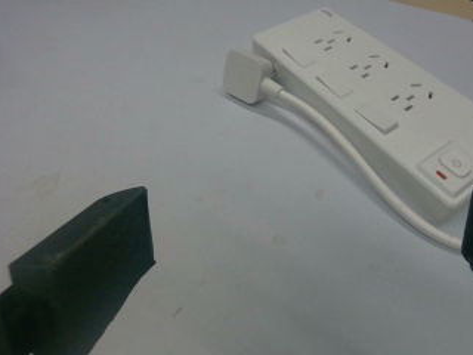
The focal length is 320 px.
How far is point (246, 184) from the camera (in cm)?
22.1
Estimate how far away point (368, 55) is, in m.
0.263
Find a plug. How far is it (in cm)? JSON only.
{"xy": [249, 68], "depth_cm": 24.7}
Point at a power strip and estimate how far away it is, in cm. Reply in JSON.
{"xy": [436, 145], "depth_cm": 20.6}
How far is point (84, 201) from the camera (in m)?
0.214
